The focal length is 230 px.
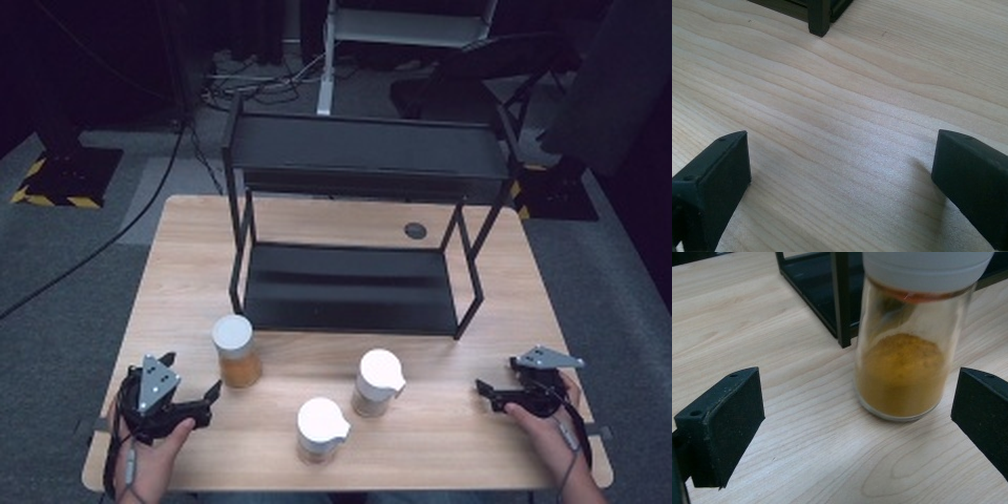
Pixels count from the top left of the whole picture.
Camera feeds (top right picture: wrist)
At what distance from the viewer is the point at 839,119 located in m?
0.115

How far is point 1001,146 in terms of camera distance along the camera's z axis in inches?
4.49

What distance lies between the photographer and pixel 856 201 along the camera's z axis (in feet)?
0.316

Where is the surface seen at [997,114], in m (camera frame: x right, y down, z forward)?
(0.079, -0.006, 0.123)

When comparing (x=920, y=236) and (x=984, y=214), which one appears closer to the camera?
(x=984, y=214)

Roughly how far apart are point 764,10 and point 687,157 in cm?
11.1

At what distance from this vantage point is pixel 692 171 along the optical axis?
0.057 metres

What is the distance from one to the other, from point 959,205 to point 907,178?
0.026 meters

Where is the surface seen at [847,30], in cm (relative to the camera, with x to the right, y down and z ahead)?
(0.5, -6.1, 14.8)

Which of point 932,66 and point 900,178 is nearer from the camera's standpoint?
point 900,178

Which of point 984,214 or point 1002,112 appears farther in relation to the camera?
point 1002,112

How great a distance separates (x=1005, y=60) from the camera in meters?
0.143

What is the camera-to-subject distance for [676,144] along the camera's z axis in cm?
10.2

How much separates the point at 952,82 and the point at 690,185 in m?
0.132

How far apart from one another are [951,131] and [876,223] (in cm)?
4.6

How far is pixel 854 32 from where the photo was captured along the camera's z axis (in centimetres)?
14.7

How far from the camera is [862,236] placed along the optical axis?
9.0 cm
